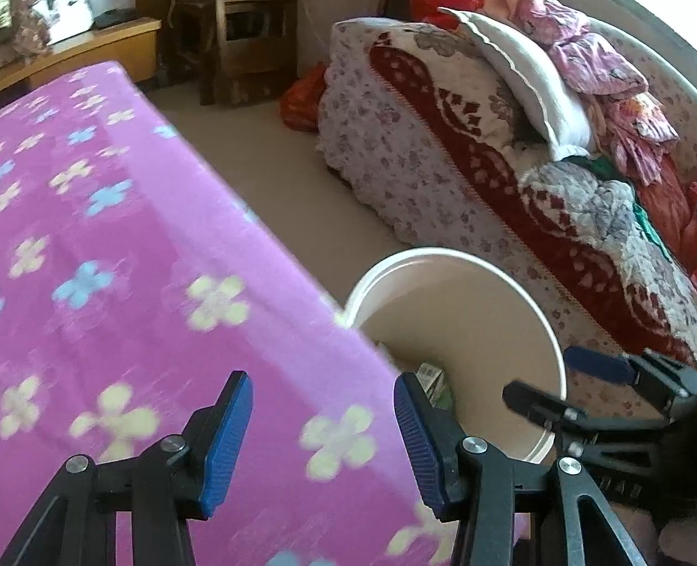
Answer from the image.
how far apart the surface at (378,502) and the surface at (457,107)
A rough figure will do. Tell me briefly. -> Straight-line distance, the surface at (378,502) to the surface at (457,107): 0.64 m.
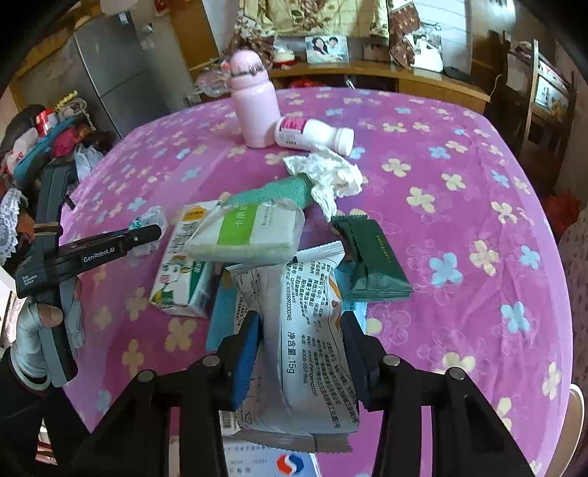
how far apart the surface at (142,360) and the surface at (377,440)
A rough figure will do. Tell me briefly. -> Straight-line distance, the surface at (142,360) to the surface at (377,440): 0.22 m.
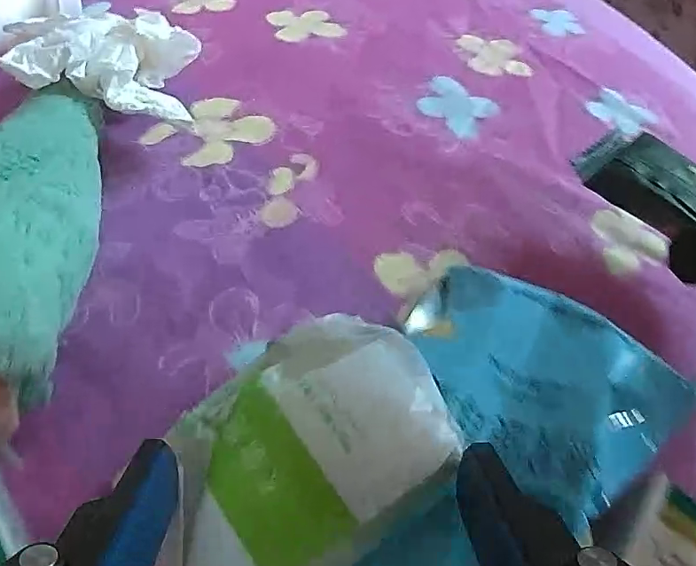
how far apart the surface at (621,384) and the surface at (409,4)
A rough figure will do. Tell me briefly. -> Straight-line distance, the surface at (621,384) to the surface at (409,4): 0.24 m.
